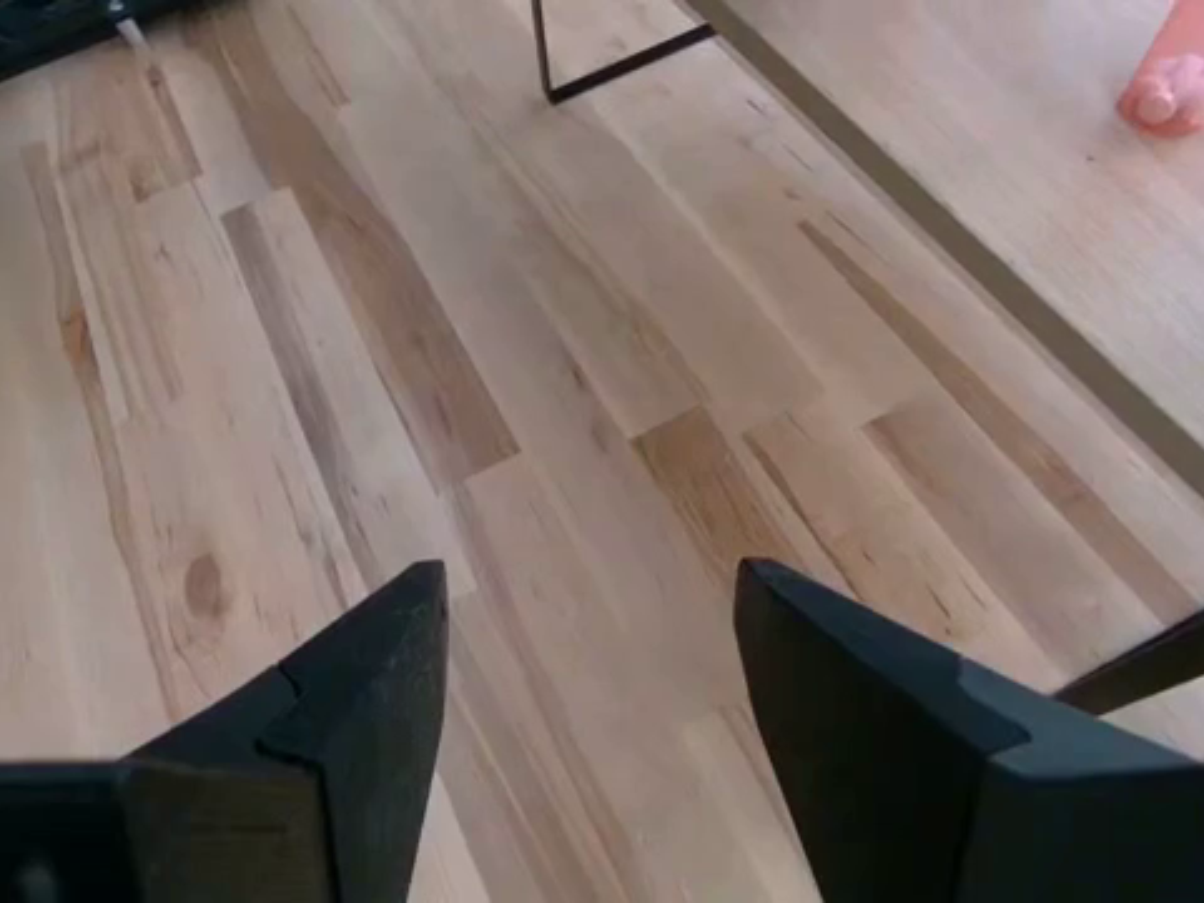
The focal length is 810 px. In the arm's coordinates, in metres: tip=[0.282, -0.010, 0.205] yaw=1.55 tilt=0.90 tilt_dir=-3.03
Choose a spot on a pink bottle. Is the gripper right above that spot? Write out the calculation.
Pink bottle: pixel (1195, 76)
Spot straight below the gripper: (652, 805)
Offset right in the picture ~ 0.160 m
Offset up in the picture ~ 0.158 m
Picture right, in the arm's axes = (cos(yaw), sin(yaw)) = (cos(1.55), sin(1.55)) = (0.021, 1.000)
Picture up, in the arm's axes = (-sin(yaw), cos(yaw)) = (-1.000, 0.021)
Move = offset right * picture right + offset up * picture up = 0.160 * (0.021, 1.000) + 0.158 * (-1.000, 0.021) = (-0.155, 0.163) m
Target = tip + move = (0.282, -0.010) + (-0.155, 0.163) = (0.127, 0.153) m
Length of the move = sqrt((-0.155)**2 + 0.163**2) = 0.225 m
Lined up (within 0.02 m)? 0.225 >= 0.02, so no
